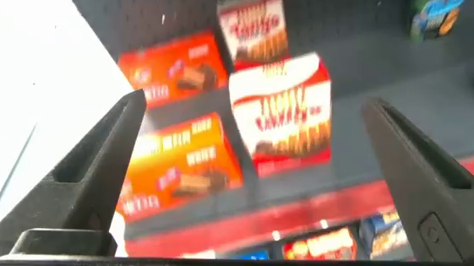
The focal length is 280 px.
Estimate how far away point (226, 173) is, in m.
0.34
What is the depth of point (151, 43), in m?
0.48
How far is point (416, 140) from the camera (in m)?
0.10
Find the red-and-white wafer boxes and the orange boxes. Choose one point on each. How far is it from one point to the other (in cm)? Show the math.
Red-and-white wafer boxes: pixel (280, 118), depth ≈ 29.9 cm
Orange boxes: pixel (182, 160), depth ≈ 31.4 cm
Offset in the image plane ≈ 12.0 cm
Depth offset = 31.4 - 29.9 = 1.5 cm
Distance = sqrt(offset in the image plane^2 + depth offset^2) = sqrt(12.0^2 + 1.5^2) = 12.1 cm
